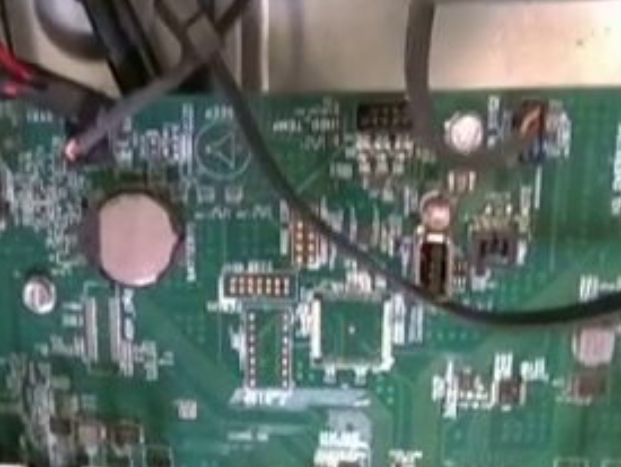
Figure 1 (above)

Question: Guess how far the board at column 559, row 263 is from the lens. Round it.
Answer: 8 in

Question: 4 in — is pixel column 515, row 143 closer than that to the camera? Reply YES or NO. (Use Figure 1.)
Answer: NO

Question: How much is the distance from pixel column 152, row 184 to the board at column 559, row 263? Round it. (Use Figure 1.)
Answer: 3 in

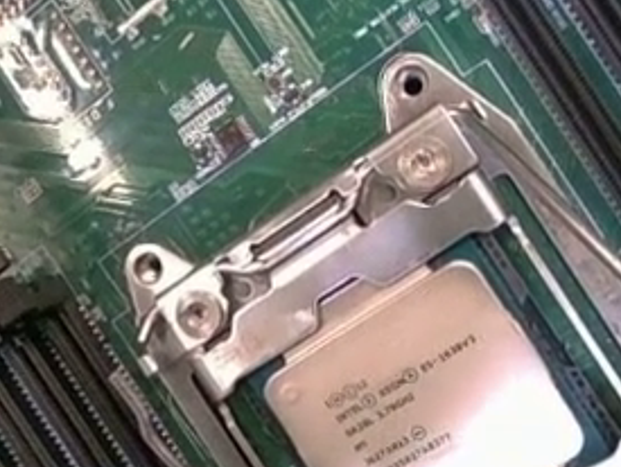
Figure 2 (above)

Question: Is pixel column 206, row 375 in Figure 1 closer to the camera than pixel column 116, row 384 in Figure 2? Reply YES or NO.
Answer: NO

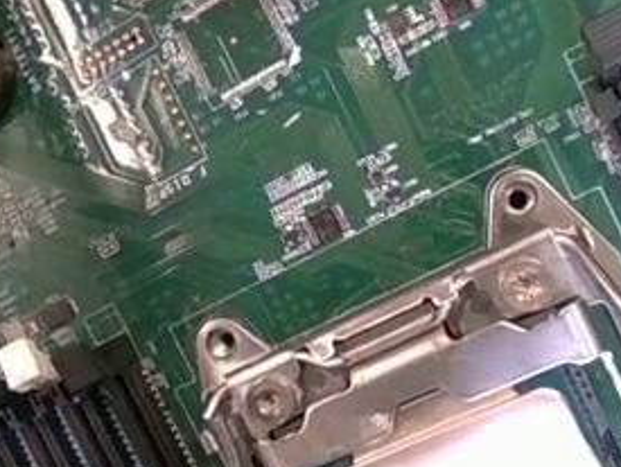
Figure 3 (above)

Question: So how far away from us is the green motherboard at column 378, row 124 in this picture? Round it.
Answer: 6 in

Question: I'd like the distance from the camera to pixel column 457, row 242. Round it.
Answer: 6 in

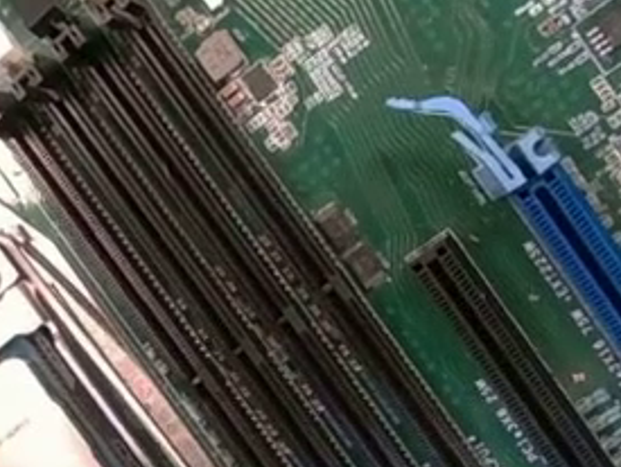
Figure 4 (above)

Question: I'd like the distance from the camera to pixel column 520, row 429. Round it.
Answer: 7 in

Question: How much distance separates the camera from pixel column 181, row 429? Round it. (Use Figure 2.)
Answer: 6 in

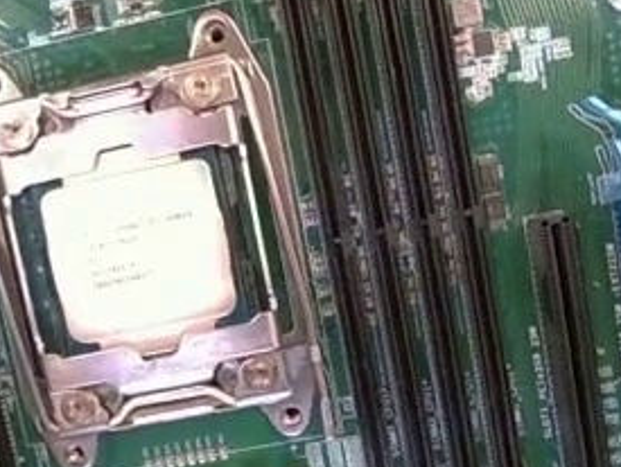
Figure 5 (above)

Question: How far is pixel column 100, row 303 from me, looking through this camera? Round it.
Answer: 8 in

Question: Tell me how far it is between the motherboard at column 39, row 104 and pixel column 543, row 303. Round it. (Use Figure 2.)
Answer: 4 in

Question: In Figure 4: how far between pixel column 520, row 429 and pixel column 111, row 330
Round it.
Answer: 3 in

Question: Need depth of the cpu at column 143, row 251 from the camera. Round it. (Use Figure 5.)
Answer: 8 in

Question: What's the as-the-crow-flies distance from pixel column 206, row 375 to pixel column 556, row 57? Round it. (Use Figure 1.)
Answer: 4 in

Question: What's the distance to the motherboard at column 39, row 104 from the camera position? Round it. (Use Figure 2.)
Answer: 7 in

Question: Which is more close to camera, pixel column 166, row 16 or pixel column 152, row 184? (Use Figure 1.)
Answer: pixel column 166, row 16

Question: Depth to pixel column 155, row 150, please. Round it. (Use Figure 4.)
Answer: 6 in

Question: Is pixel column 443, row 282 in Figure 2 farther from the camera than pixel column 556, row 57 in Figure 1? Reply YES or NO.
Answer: NO

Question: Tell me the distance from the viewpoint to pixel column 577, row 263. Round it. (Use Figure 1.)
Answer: 8 in

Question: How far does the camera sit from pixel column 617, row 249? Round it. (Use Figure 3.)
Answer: 6 in

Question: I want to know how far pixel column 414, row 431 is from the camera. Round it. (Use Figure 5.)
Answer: 8 in

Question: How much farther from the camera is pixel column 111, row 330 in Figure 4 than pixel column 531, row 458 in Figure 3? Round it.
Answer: 1 in

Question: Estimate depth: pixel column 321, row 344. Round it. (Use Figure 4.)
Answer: 6 in

